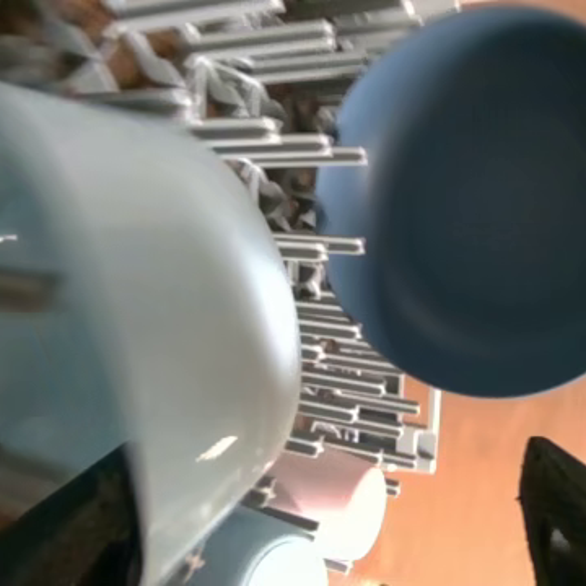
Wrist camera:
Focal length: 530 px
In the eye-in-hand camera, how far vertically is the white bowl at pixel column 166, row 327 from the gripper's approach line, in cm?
2.3 centimeters up.
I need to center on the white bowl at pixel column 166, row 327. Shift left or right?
Left.
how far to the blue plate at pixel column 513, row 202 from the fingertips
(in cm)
24.2 centimeters.
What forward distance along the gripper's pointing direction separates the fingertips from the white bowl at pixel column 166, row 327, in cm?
1.5 centimeters.
